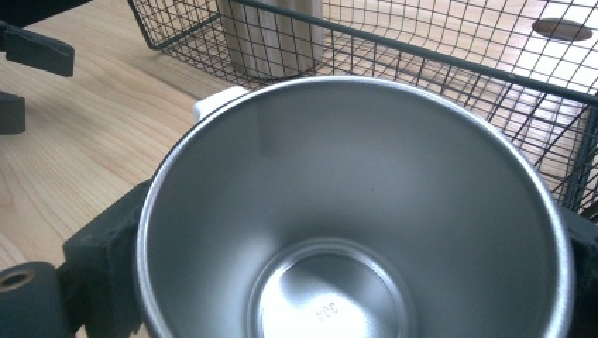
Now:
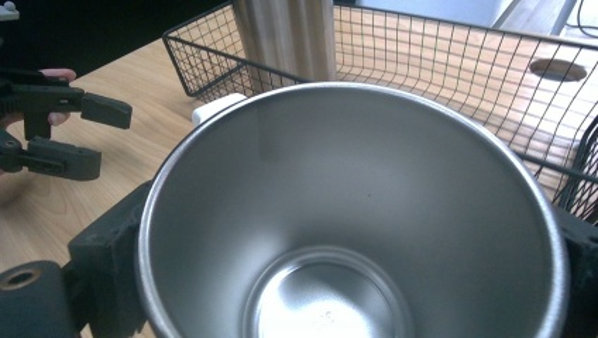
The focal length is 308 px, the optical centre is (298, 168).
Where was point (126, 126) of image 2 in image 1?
[67, 73]
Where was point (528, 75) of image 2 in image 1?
[533, 37]
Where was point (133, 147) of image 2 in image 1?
[81, 104]
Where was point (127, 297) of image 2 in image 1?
on the gripper
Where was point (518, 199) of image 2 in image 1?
on the gripper
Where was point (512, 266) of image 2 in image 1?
on the gripper
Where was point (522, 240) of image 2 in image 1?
on the gripper
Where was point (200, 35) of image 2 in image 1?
out of view
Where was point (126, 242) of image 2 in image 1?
on the gripper
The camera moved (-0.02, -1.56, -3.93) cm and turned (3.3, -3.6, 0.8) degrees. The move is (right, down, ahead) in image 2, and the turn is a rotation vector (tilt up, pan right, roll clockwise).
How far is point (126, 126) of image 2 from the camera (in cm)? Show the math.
Match in image 1: (67, 73)
Lens distortion: small
With the camera's turn undone = (67, 73) rotated by (-3.3, 3.6, -0.8) degrees = (98, 99)
Shift in x = 98 - 126 = -28 px
Pixels from centre = 98 - 298 = -200 px
Depth = (focal length · move right - pixels from centre · move ahead) / shift = (308 · (-0.02) - (-200) · (-3.93)) / (-28) = (-6.16 - 786) / (-28) = -792.16 / (-28) = 28.3 cm
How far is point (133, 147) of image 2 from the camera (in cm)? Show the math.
Match in image 1: (81, 104)
Lens distortion: small
With the camera's turn undone = (81, 104) rotated by (-3.3, 3.6, -0.8) degrees = (110, 127)
Shift in x = 110 - 133 = -23 px
Pixels from centre = 110 - 298 = -188 px
Depth = (focal length · move right - pixels from centre · move ahead) / shift = (308 · (-0.02) - (-188) · (-3.93)) / (-23) = (-6.16 - 738.84) / (-23) = -745 / (-23) = 32.4 cm
